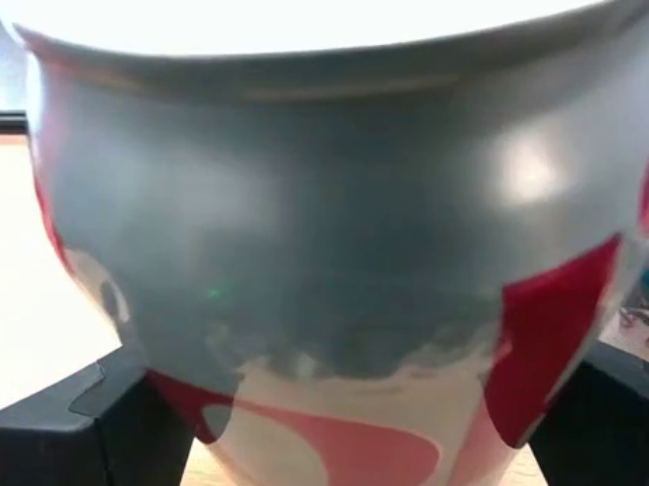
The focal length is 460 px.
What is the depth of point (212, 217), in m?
0.05
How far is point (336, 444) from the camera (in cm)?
6.6
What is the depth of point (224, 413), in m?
0.07
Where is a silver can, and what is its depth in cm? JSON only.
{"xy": [337, 240], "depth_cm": 5.0}
